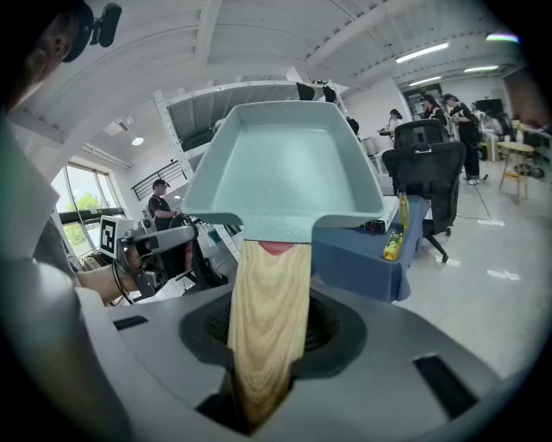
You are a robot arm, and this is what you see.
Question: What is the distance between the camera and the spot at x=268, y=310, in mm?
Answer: about 66 millimetres

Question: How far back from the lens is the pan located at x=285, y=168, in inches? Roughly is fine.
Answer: about 6 inches

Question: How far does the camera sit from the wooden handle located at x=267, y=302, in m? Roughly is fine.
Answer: about 0.07 metres

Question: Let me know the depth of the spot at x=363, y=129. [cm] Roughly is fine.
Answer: about 360 centimetres

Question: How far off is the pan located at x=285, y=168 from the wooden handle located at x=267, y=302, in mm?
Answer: about 137 millimetres

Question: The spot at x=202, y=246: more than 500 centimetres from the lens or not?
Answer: no

